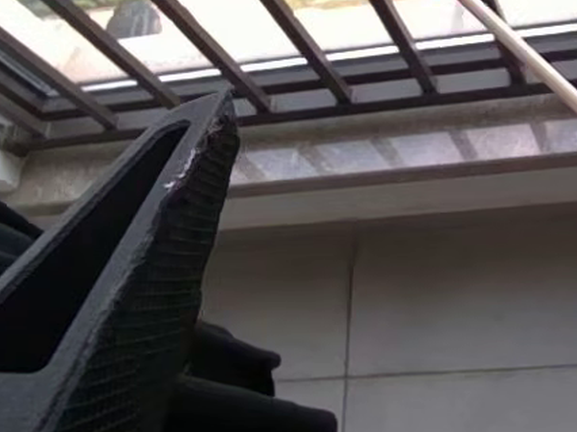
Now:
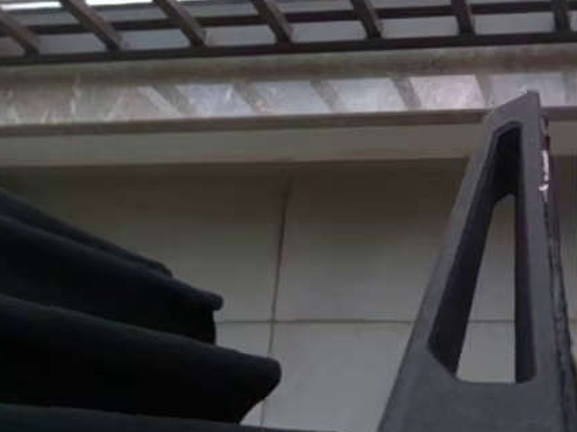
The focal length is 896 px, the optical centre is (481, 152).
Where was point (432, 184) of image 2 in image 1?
[495, 233]
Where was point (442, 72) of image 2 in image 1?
[496, 123]
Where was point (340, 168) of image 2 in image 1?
[404, 223]
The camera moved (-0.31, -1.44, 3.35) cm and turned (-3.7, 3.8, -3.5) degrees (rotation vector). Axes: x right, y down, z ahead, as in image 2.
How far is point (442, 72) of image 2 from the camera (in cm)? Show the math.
In image 1: (496, 123)
Lens distortion: small
Corrected for the turn = (496, 123) rotated by (3.7, -3.8, 3.5) degrees = (440, 64)
Parallax in y = 64 − 72 = -8 px, too small to triangulate
Depth by eye ≈ 123.7 cm
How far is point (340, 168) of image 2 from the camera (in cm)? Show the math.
In image 1: (404, 223)
Lens distortion: small
Corrected for the turn = (404, 223) rotated by (3.7, -3.8, 3.5) degrees = (342, 159)
Parallax in y = 159 − 168 = -9 px, too small to triangulate
Depth by eye ≈ 146.4 cm
